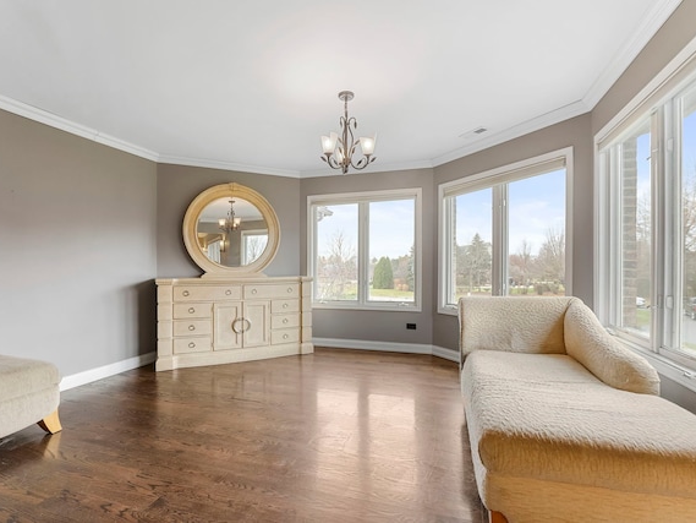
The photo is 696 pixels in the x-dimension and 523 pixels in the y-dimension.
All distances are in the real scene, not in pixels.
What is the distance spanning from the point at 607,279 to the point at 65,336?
4.51 m

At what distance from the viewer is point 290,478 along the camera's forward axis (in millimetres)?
1907

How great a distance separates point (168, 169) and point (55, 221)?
145 centimetres

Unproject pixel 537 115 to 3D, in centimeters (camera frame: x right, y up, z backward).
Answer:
(165, 127, -329)

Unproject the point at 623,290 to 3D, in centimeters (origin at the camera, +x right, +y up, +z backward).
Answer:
(191, -20, -264)

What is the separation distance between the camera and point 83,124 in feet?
10.8

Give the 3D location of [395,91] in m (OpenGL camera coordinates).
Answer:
(0.35, 1.27, -2.77)

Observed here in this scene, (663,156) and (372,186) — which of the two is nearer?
(663,156)

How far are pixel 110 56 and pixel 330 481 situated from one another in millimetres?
2776

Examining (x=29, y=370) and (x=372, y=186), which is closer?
(x=29, y=370)

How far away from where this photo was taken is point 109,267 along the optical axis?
12.1 ft

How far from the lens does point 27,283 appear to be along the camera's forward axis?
293 centimetres

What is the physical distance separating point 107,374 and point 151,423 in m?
1.48

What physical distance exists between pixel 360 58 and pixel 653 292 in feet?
7.12

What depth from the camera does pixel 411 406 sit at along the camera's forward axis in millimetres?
2918

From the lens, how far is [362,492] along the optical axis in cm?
179

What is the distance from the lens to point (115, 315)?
12.3 feet

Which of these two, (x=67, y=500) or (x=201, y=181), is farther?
(x=201, y=181)

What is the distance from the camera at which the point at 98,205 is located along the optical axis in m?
3.56

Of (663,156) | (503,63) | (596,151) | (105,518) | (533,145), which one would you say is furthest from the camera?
(533,145)

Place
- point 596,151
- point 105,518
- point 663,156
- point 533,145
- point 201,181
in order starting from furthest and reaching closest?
point 201,181, point 533,145, point 596,151, point 663,156, point 105,518

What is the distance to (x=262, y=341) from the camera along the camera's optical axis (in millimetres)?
4377

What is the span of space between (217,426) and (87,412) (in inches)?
43.6
